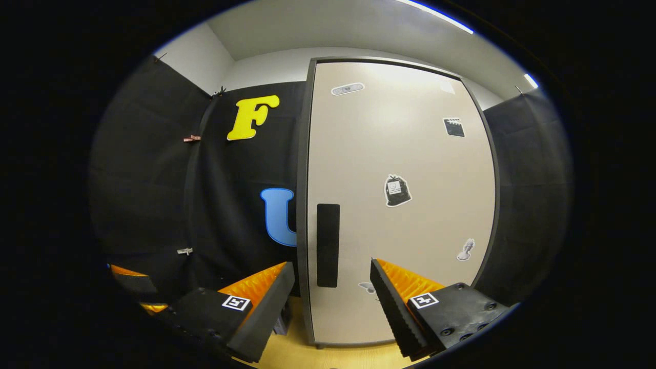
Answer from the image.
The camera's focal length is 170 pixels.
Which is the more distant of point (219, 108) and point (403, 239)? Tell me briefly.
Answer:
When point (219, 108) and point (403, 239) are compared by camera distance, the farther is point (219, 108).
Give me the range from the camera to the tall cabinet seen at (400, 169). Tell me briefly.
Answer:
From the viewpoint of this photo, the tall cabinet seen at (400, 169) is 0.218 meters away.
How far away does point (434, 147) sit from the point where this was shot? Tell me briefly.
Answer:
Along the camera's viewing axis, point (434, 147) is 0.212 meters out.
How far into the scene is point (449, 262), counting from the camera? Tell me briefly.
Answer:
Point (449, 262) sits 0.196 meters from the camera.
